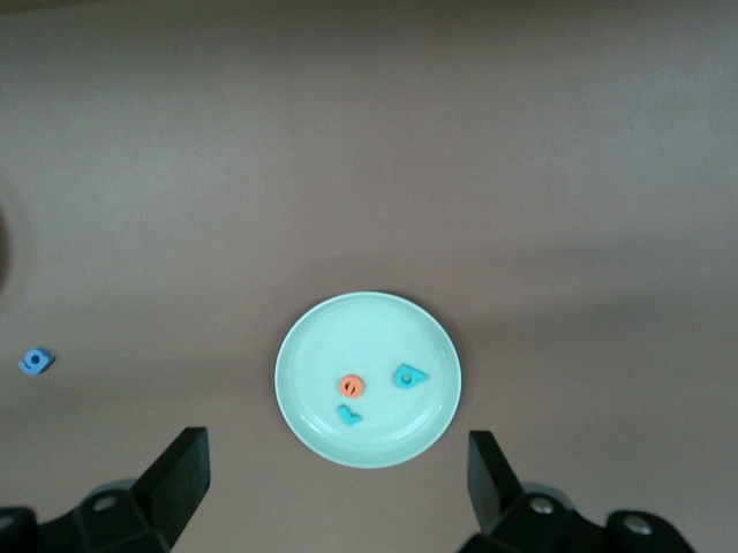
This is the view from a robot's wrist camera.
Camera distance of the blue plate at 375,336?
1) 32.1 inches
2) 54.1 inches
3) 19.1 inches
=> 3
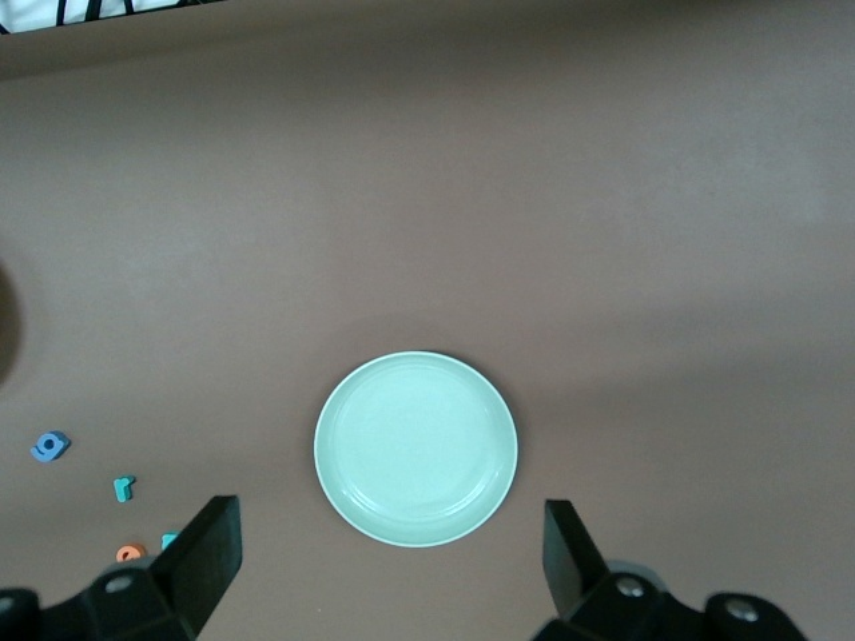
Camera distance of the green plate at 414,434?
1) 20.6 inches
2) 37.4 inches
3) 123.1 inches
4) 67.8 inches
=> 1
